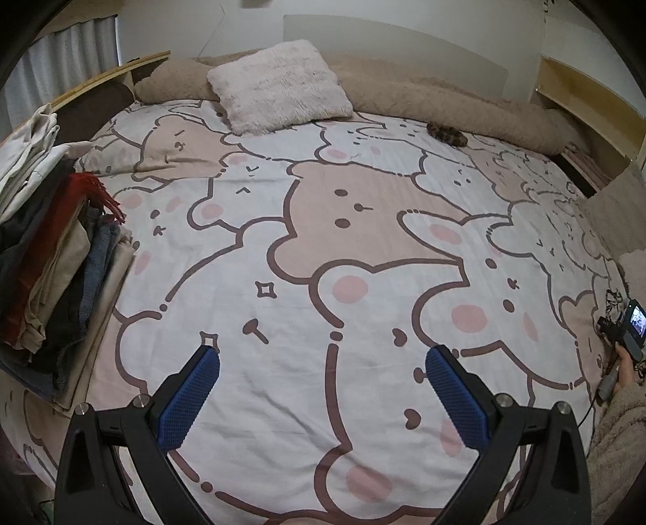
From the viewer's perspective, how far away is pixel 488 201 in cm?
47.1

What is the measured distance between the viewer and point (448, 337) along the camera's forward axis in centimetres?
27.7

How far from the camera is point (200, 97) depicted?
62.6 centimetres

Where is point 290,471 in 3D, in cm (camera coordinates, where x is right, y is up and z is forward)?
(-2.9, -18.8, 18.2)

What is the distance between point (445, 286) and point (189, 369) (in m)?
0.336

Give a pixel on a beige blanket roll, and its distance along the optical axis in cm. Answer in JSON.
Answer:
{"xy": [444, 101], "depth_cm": 69.7}

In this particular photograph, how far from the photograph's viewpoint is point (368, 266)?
0.341 meters

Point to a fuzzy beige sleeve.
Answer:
(617, 440)

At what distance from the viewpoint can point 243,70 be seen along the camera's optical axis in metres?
0.532

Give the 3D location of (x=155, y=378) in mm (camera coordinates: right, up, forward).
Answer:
(-194, -121, 226)

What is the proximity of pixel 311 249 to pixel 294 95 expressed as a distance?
54.1 cm

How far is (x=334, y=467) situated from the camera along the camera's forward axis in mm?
187

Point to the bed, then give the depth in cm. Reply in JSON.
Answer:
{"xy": [306, 258], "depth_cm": 34.5}

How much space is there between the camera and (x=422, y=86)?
2.282 feet

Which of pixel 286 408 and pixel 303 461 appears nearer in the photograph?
pixel 303 461

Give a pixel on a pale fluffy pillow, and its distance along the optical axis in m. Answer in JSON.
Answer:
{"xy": [279, 87], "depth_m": 0.559}

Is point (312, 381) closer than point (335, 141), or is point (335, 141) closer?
point (312, 381)

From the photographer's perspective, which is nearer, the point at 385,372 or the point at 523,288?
the point at 385,372

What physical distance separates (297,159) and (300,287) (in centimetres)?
34.0

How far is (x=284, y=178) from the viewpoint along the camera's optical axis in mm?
465

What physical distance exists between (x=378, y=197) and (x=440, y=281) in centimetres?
20.2
